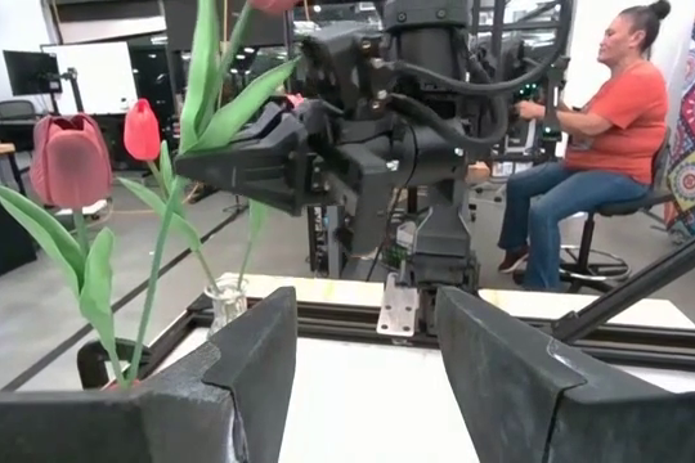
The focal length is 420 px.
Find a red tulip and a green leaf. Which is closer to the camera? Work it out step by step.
Red tulip: pixel (71, 174), depth ≈ 18.3 cm
Green leaf: pixel (50, 236), depth ≈ 22.1 cm
Compare the depths: 18.3 < 22.1
Closer to the camera: red tulip
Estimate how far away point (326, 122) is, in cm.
27.6
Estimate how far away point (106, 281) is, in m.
0.235
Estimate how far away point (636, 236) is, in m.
2.961
